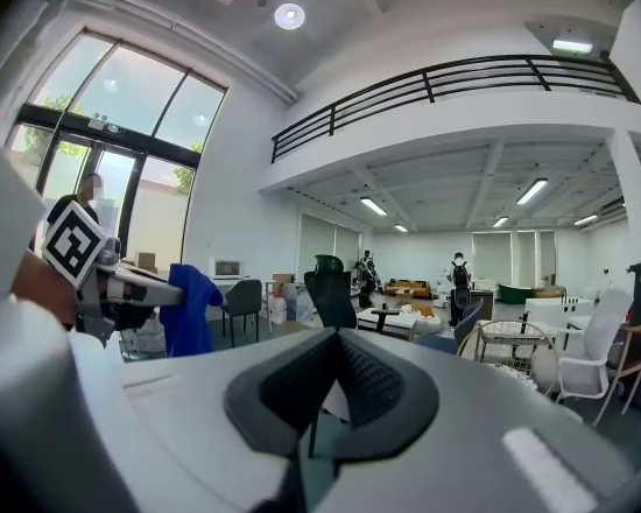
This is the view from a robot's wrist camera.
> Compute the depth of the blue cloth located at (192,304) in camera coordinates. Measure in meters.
0.22 m.
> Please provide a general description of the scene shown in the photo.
The photo shows a spacious, white-walled interior with a high ceiling, tall dark-framed windows on the left and a railed upper level on the right. Various chairs, tables and other furnishings are spread across the floor, and a few figures are visible in the room. Dark gripper fingers occupy the foreground, and a blue cloth hangs to the left.
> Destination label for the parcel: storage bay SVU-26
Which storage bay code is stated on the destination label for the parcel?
SVU-26
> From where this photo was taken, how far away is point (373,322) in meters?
1.65 m.
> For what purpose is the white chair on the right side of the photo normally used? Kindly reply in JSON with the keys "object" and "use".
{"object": "white chair", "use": "sitting"}
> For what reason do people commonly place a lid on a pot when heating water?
A lid retains heat, so the water comes to the boil more quickly.
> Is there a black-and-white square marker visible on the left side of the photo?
Yes, there is.
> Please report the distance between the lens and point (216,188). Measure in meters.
2.71 m.
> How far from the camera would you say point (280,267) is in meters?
3.84 m.
